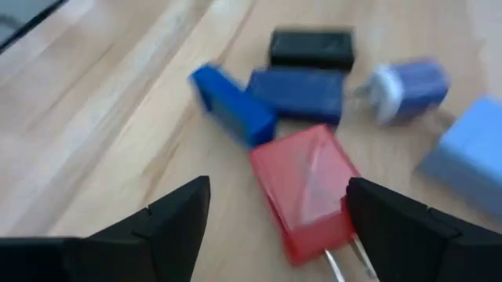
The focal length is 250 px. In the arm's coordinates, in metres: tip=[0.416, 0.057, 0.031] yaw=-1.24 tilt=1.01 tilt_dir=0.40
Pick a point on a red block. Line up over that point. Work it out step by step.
Red block: at (307, 188)
Where the gripper would land: (277, 193)
Gap right in the picture ~ 0.014 m
Gap up in the picture ~ 0.001 m
Picture right, in the arm's axes = (cos(yaw), sin(yaw)) = (cos(-1.24), sin(-1.24)) = (0.325, -0.946)
Picture up, in the arm's axes = (-sin(yaw), cos(yaw)) = (0.946, 0.325)
Move = gap right * picture right + gap up * picture up = 0.014 * (0.325, -0.946) + 0.001 * (0.946, 0.325) = (0.005, -0.013) m
Target = tip + move = (0.416, 0.057) + (0.005, -0.013) = (0.421, 0.044) m
Distance to move = sqrt(0.005**2 + (-0.013)**2) = 0.014 m
Lined up before the move (within 0.02 m)? 0.014 < 0.02, so yes
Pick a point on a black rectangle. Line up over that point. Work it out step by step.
Black rectangle: at (311, 47)
Where the gripper would land: (277, 193)
Gap right in the picture ~ 0.031 m
Gap up in the picture ~ 0.112 m
Picture right, in the arm's axes = (cos(yaw), sin(yaw)) = (cos(-1.24), sin(-1.24)) = (0.325, -0.946)
Picture up, in the arm's axes = (-sin(yaw), cos(yaw)) = (0.946, 0.325)
Move = gap right * picture right + gap up * picture up = 0.031 * (0.325, -0.946) + 0.112 * (0.946, 0.325) = (0.116, 0.007) m
Target = tip + move = (0.416, 0.057) + (0.116, 0.007) = (0.532, 0.064) m
Distance to move = sqrt(0.116**2 + 0.007**2) = 0.116 m
Lined up before the move (within 0.02 m)? 0.116 >= 0.02, so no
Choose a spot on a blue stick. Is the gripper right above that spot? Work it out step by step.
Blue stick: at (232, 104)
Where the gripper would land: (277, 193)
Gap right in the picture ~ -0.021 m
Gap up in the picture ~ 0.047 m
Picture right, in the arm's axes = (cos(yaw), sin(yaw)) = (cos(-1.24), sin(-1.24)) = (0.325, -0.946)
Picture up, in the arm's axes = (-sin(yaw), cos(yaw)) = (0.946, 0.325)
Move = gap right * picture right + gap up * picture up = -0.021 * (0.325, -0.946) + 0.047 * (0.946, 0.325) = (0.038, 0.035) m
Target = tip + move = (0.416, 0.057) + (0.038, 0.035) = (0.454, 0.092) m
Distance to move = sqrt(0.038**2 + 0.035**2) = 0.052 m
Lined up (within 0.02 m)? 0.052 >= 0.02, so no
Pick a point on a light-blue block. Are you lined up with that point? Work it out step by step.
Light-blue block: at (467, 157)
Where the gripper would land: (277, 193)
Gap right in the picture ~ 0.087 m
Gap up in the picture ~ 0.012 m
Picture right, in the arm's axes = (cos(yaw), sin(yaw)) = (cos(-1.24), sin(-1.24)) = (0.325, -0.946)
Picture up, in the arm's axes = (-sin(yaw), cos(yaw)) = (0.946, 0.325)
Move = gap right * picture right + gap up * picture up = 0.087 * (0.325, -0.946) + 0.012 * (0.946, 0.325) = (0.040, -0.078) m
Target = tip + move = (0.416, 0.057) + (0.040, -0.078) = (0.456, -0.021) m
Distance to move = sqrt(0.040**2 + (-0.078)**2) = 0.088 m
Lined up (within 0.02 m)? 0.088 >= 0.02, so no
